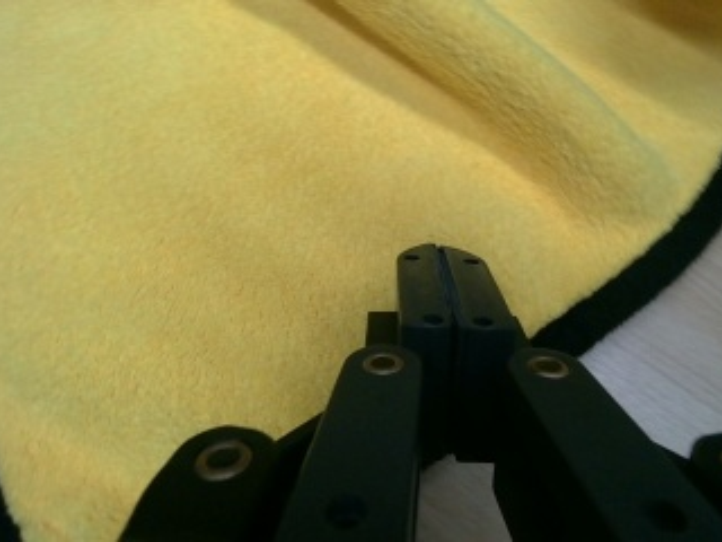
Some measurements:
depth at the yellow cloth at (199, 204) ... 109 millimetres
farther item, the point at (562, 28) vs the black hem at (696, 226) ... The point at (562, 28)
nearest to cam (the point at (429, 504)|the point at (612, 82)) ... The point at (429, 504)
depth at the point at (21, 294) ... 100 millimetres
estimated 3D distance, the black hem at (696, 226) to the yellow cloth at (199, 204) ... 123 millimetres
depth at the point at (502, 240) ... 104 millimetres
